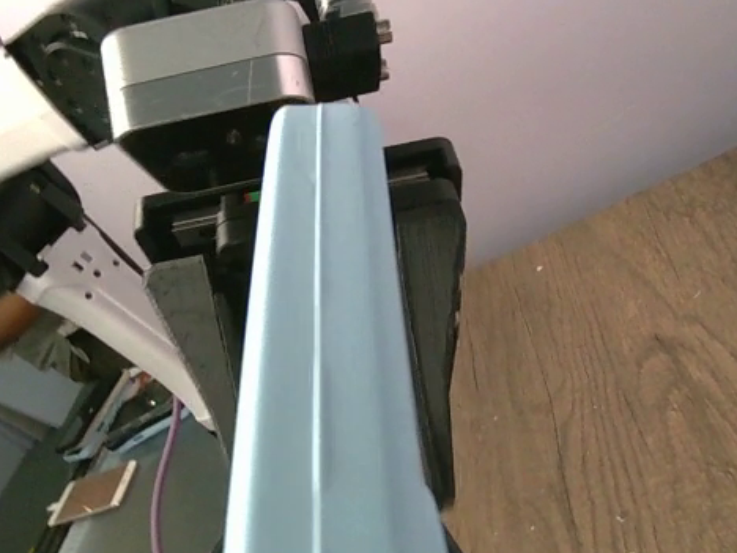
<question>Quick one: depth of the spot at (147, 107)?</question>
<answer>about 4.8 inches</answer>
<question>Between the spot at (84, 493) and the spot at (37, 189), which is at greater depth?</question>
<answer>the spot at (84, 493)</answer>
<question>Tell me which of the spot at (679, 427) and the spot at (482, 243) sits nearer to the lens.</question>
<answer>the spot at (679, 427)</answer>
